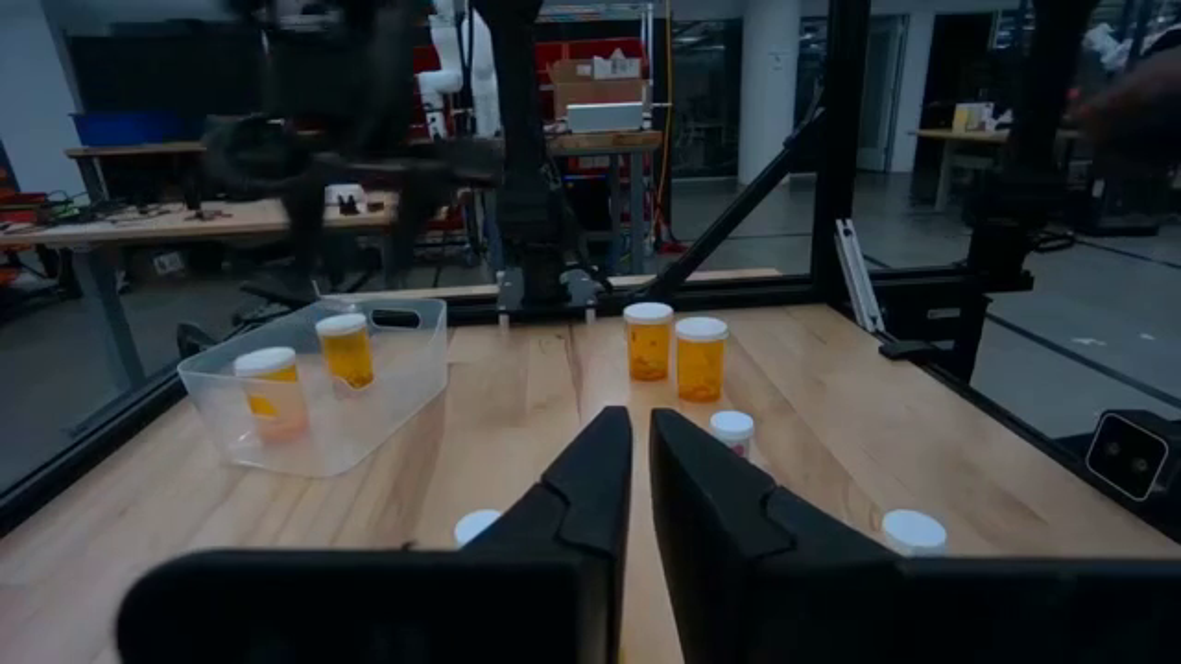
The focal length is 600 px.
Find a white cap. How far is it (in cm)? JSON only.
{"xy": [916, 535], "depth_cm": 27.1}
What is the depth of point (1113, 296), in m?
3.304
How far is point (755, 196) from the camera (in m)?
0.744
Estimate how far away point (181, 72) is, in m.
4.601
